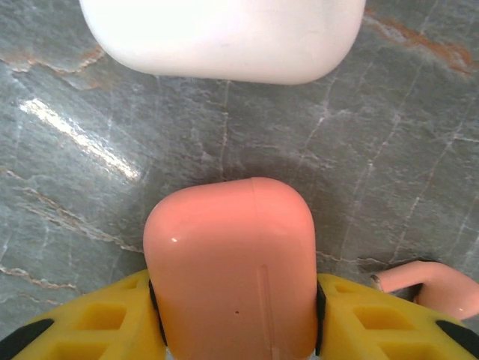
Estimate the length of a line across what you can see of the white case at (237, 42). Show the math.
True size ≈ 5.6 cm
Opposite edges: (98, 42), (353, 42)
Size in pixels = 353 - 98 = 255 px
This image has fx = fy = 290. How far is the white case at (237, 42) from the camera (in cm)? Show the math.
Depth = focal length · true size / size in pixels = 290 · 5.6 / 255 = 6.4 cm
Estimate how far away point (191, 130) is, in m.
0.081
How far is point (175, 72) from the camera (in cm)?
6.6
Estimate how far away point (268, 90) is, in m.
0.079
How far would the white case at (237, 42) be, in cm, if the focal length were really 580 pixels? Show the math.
Depth = focal length · true size / size in pixels = 580 · 5.6 / 255 = 12.7 cm
